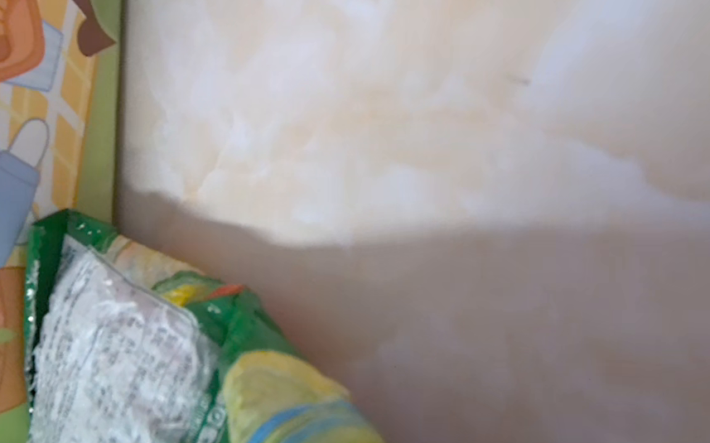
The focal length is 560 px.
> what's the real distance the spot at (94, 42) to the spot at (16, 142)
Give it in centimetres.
3.4 cm.
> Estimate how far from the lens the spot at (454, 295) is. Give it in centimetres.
10.0 cm.
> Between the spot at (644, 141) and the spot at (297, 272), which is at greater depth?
The spot at (297, 272).
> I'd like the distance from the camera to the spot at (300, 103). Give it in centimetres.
11.8 cm.
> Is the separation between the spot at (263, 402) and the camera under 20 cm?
Yes.
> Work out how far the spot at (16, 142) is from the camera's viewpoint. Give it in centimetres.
13.6 cm.
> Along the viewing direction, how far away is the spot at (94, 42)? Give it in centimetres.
14.8 cm.
